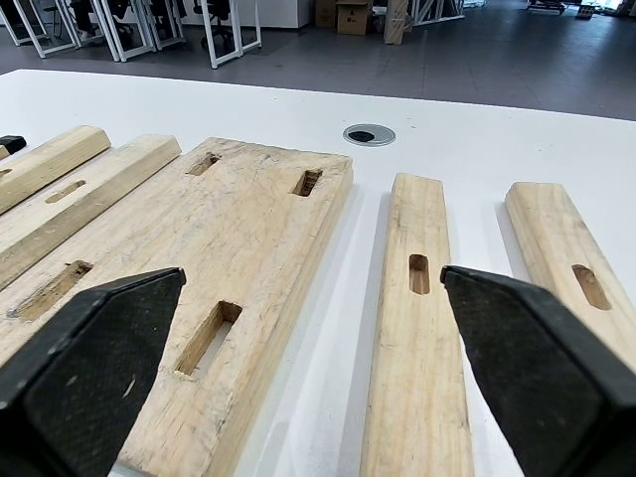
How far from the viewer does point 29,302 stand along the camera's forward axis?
0.146 meters

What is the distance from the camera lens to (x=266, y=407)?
0.137 metres

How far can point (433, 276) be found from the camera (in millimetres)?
164

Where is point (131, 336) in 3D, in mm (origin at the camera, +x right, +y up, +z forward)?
(-43, -19, 71)

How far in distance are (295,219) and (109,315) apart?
0.454 feet

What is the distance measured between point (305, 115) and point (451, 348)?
0.342 meters

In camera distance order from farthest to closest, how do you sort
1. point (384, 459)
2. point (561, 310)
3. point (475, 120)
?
point (475, 120), point (384, 459), point (561, 310)

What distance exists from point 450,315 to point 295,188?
136 millimetres

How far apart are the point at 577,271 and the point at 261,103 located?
0.395m

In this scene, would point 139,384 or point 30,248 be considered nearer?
point 139,384

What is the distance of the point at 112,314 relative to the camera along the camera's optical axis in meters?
0.065

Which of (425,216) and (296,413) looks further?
(425,216)

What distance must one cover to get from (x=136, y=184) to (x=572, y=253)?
317mm

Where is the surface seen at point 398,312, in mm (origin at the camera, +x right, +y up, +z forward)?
(41, -27, 147)

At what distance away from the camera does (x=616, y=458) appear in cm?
4.3

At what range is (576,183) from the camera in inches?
10.60

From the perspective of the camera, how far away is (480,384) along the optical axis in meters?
0.077

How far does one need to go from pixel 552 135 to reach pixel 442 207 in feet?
0.786

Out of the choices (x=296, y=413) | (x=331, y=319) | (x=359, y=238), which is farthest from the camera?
(x=359, y=238)

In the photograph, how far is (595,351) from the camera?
0.051 m

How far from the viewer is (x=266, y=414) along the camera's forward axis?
0.443 ft

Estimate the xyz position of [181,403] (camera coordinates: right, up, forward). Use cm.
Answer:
(-5.0, -5.5, 11.3)
